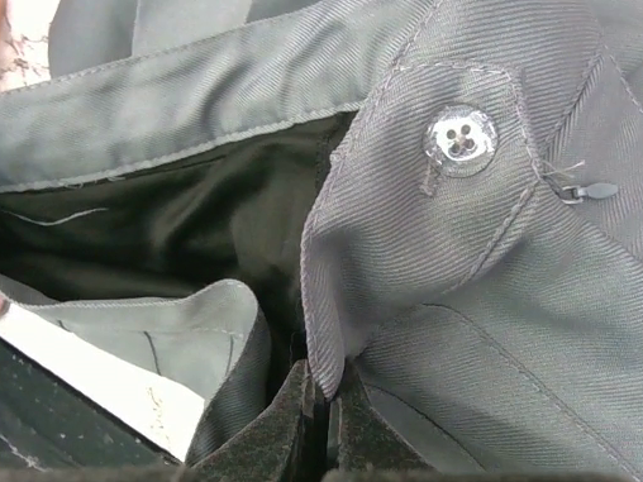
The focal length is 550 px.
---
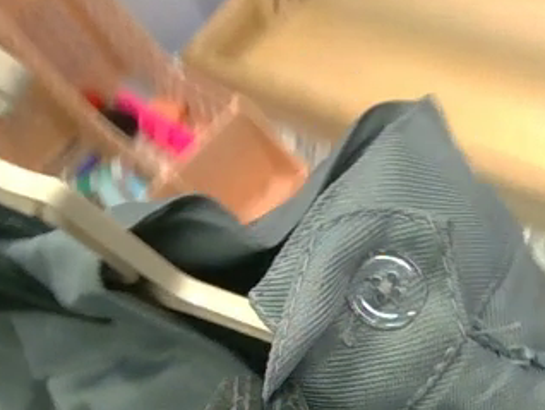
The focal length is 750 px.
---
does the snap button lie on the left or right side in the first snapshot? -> right
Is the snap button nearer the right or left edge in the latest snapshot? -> right
